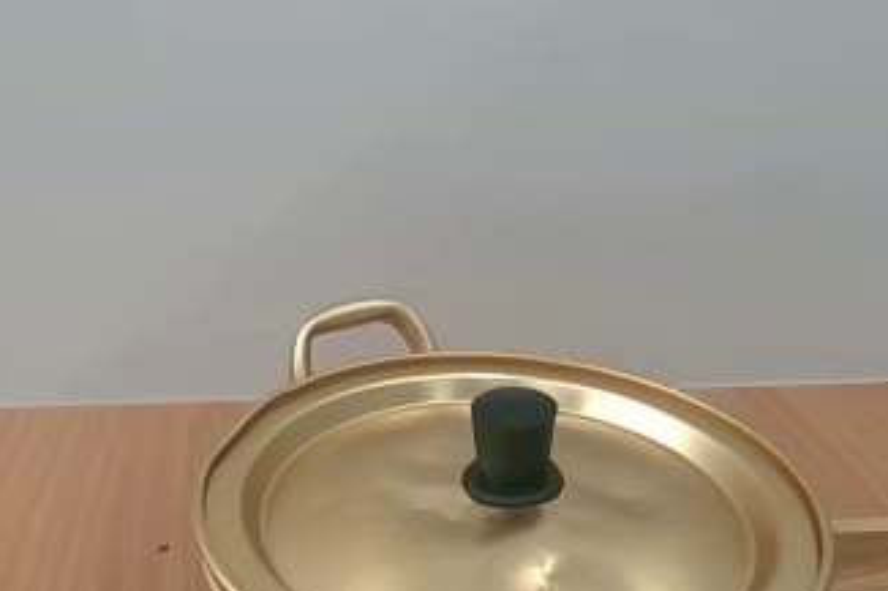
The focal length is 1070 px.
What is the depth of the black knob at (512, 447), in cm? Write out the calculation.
Physical size ≈ 3.2 cm
Opposite edges: (512, 388), (512, 507)
Apparent size = 507 - 388 = 119 px
Depth = focal length * physical size / apparent size = 1070 * 3.2 / 119 = 28.8 cm
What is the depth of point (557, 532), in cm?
27.1
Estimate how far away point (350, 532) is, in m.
0.278
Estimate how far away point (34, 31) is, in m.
0.411
